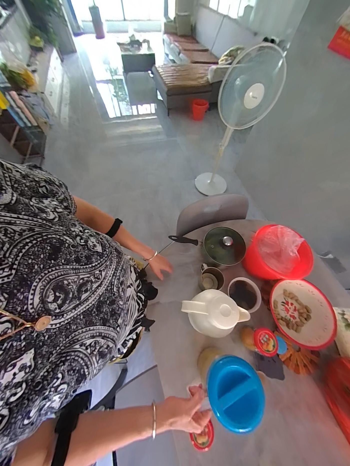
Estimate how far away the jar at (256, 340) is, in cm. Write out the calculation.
Edges: (240, 332), (278, 347)
Real size ≈ 14.1 cm
Size in the image = √((278 − 240)² + (347 − 332)²) = 41 px
Focal length ≈ 150 px
Distance = focal length × real size ÷ size in the image = 150 × 14.1 ÷ 41 = 51.6 cm
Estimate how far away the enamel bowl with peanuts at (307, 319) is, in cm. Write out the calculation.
Edges: (304, 279), (304, 348)
Real size ≈ 26.2 cm
Size in the image = 348 − 279 = 69 px
Distance = focal length × real size ÷ size in the image = 150 × 26.2 ÷ 69 = 57.0 cm
